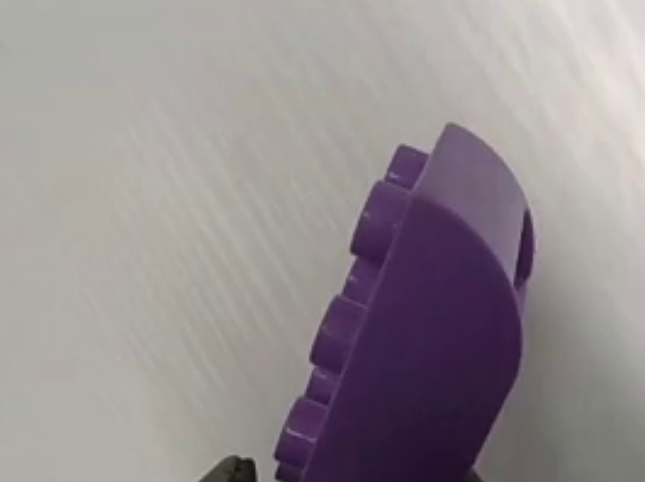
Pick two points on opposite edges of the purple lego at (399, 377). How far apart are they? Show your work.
Actual size ≈ 2.3 cm
Endpoints: (312, 345), (497, 413)
Size in pixels = √((497 − 312)² + (413 − 345)²) = 197 px
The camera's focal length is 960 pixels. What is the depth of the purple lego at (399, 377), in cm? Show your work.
Depth = focal length × actual size ÷ size in pixels = 960 × 2.3 ÷ 197 = 11.2 cm
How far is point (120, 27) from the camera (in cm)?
22.4
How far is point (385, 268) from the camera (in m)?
0.104
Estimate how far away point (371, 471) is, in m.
0.116
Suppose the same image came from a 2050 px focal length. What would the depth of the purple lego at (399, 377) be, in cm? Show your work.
Depth = focal length × actual size ÷ size in pixels = 2050 × 2.3 ÷ 197 = 23.9 cm
